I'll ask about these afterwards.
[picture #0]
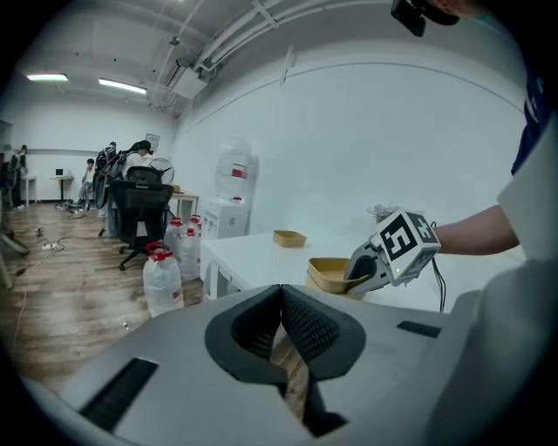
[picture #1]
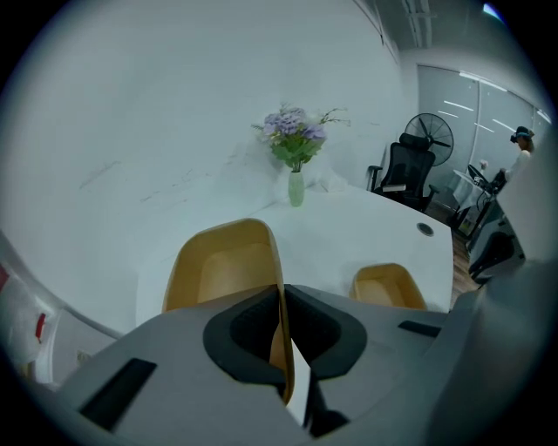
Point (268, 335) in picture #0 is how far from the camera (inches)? 3.2 in from the camera.
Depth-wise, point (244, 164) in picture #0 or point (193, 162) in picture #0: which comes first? Point (244, 164) in picture #0, by the look of it.
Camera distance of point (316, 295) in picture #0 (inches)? Around 3.4 in.
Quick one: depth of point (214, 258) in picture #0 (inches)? Estimated at 15.1 in.
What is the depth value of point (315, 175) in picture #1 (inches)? The depth is 25.0 in.
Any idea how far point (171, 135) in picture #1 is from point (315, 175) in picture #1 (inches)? About 23.6 in apart.
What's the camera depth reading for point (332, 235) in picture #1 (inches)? Roughly 14.2 in from the viewpoint.
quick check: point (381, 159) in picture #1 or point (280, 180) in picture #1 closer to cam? It looks like point (280, 180) in picture #1 is nearer.
